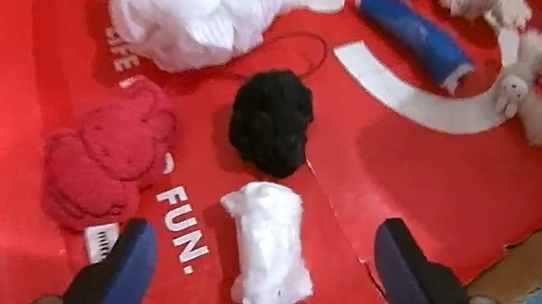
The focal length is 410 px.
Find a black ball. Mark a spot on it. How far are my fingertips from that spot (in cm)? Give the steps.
Where the fingertips would meet: pixel (262, 227), depth ≈ 13.1 cm
Black ball: pixel (272, 104), depth ≈ 16.4 cm
Ahead = object depth − fingertip depth = 16.4 − 13.1 = 3.3 cm
Right of the fingertips ≈ 0.4 cm
Down from the fingertips ≈ -4.1 cm
Distance = √(ahead² + right² + down²) = √(3.3² + 0.4² + (-4.1)²) = 5.3 cm
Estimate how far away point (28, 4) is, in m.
0.201
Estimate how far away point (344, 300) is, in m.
0.152
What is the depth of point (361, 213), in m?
0.176
